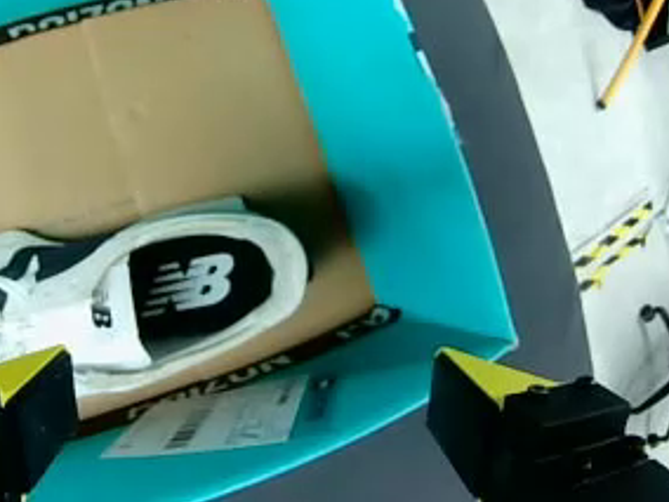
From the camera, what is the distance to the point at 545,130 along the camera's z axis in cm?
149.8

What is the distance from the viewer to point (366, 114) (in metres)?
0.290

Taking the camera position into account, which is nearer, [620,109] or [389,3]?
[389,3]

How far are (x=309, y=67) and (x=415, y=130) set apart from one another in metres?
0.116

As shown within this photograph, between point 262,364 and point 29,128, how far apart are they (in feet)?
0.755

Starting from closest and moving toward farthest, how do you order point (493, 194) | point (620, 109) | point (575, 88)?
1. point (493, 194)
2. point (575, 88)
3. point (620, 109)

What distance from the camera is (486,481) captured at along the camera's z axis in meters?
0.086

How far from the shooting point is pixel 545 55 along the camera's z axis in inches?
59.57

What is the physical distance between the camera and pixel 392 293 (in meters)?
0.350

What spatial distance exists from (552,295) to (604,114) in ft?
4.956

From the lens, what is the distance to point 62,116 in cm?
29.5

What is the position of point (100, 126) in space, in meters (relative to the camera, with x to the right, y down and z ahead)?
(-0.158, -0.083, 0.305)

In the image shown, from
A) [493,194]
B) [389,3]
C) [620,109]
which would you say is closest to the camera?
[389,3]

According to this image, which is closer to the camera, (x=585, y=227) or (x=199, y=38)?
(x=199, y=38)

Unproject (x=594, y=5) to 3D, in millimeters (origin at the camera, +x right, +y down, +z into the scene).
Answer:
(1075, -905, 1614)

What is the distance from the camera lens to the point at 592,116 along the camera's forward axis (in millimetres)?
1604

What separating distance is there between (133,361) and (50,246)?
3.90 inches

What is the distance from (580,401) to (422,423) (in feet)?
1.170

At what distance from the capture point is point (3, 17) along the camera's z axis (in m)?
0.242

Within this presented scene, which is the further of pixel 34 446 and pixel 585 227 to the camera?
pixel 585 227

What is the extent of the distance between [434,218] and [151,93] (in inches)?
8.18

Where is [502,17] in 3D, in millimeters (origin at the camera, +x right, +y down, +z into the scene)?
(577, -731, 1441)

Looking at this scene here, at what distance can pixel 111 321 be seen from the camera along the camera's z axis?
21.2 centimetres
